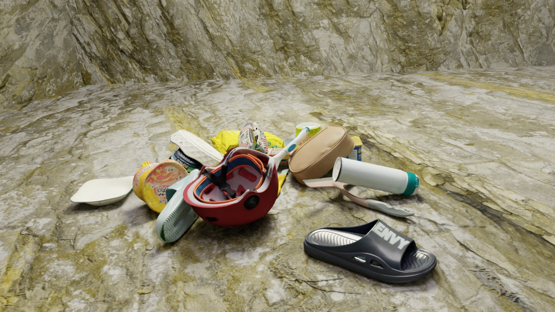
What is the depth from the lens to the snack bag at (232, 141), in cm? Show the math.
Edges: (213, 146), (282, 139)
True span parallel to the image plane ≈ 24.2 cm
Apparent span = sqrt((282 - 213)^2 + (146 - 139)^2) = 69 px
Focal length ≈ 400 px
Distance = focal length * true span / apparent span = 400 * 24.2 / 69 = 140.3 cm
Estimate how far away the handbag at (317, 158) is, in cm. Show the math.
Edges: (294, 175), (347, 132)
True span parallel to the image plane ≈ 20.8 cm
Apparent span = sqrt((347 - 294)^2 + (175 - 132)^2) = 68 px
Distance = focal length * true span / apparent span = 400 * 20.8 / 68 = 122.4 cm
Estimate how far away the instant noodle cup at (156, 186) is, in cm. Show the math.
Edges: (176, 161), (145, 203)
True span parallel to the image plane ≈ 14.2 cm
Apparent span = sqrt((176 - 145)^2 + (203 - 161)^2) = 52 px
Distance = focal length * true span / apparent span = 400 * 14.2 / 52 = 109.2 cm
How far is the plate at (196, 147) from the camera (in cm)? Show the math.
Edges: (172, 133), (219, 162)
True span parallel to the image plane ≈ 17.6 cm
Apparent span = sqrt((219 - 172)^2 + (162 - 133)^2) = 55 px
Distance = focal length * true span / apparent span = 400 * 17.6 / 55 = 128.0 cm
